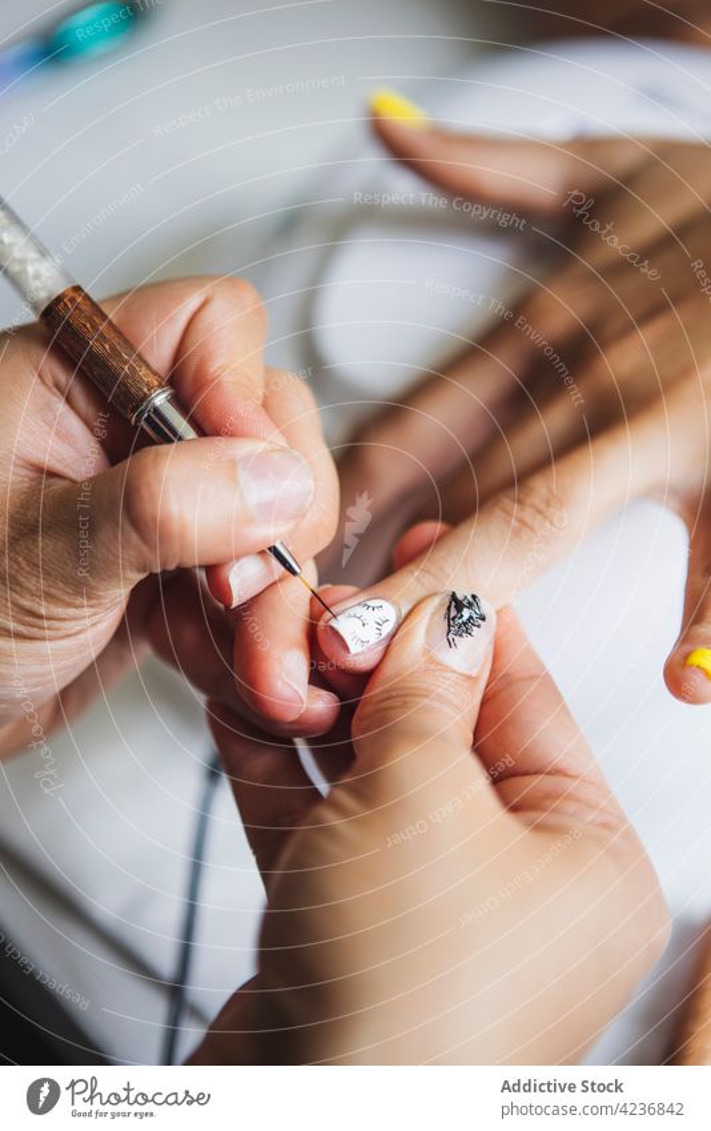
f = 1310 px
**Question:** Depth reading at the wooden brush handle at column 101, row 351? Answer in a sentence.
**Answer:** From the lens, the wooden brush handle at column 101, row 351 is about 22.9 cm away.

